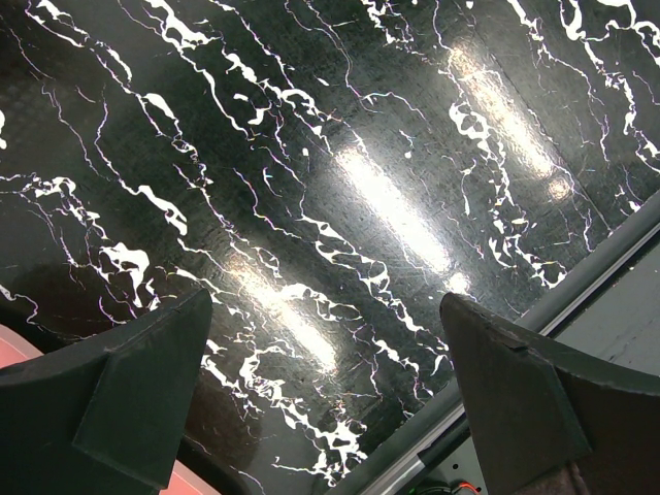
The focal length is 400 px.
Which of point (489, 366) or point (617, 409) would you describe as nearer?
point (617, 409)

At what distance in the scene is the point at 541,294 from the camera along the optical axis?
0.394 meters

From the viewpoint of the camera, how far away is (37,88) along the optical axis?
1.004 ft

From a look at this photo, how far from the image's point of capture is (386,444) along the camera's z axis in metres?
0.401

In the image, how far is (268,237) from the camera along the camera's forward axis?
0.348 meters

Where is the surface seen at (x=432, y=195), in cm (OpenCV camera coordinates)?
(9.1, -5.0, 36.2)

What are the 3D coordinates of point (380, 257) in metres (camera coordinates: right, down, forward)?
(0.044, 0.005, 0.364)

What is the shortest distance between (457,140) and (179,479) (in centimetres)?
38.2

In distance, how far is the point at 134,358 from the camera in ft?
0.299

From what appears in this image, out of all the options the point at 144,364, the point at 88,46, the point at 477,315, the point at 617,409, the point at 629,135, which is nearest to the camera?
the point at 617,409

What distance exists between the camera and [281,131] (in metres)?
0.336

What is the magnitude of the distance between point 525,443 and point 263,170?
0.956ft

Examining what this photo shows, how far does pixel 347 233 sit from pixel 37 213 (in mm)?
253

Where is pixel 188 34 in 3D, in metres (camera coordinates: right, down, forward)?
(-0.113, -0.171, 0.314)

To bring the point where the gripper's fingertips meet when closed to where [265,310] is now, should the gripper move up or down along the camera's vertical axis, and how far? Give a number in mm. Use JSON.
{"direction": "down", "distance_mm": 34}

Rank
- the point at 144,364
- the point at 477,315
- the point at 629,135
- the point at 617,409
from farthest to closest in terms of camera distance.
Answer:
the point at 629,135 > the point at 477,315 > the point at 144,364 > the point at 617,409

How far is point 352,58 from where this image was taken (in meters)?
0.334

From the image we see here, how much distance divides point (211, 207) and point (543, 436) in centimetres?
30.3

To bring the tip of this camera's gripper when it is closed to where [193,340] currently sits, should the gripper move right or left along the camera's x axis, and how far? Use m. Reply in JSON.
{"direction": "left", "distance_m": 0.043}

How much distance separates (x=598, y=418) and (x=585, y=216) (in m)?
0.385

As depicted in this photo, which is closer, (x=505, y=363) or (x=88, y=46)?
(x=505, y=363)

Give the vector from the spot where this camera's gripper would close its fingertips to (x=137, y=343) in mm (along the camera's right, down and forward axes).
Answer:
(-43, 2, -56)

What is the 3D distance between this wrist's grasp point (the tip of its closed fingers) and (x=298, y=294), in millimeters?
213

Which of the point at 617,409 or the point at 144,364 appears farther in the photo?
the point at 144,364

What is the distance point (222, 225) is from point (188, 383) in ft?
0.753

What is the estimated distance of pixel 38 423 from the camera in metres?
0.061

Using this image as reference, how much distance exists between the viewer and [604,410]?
0.064 m
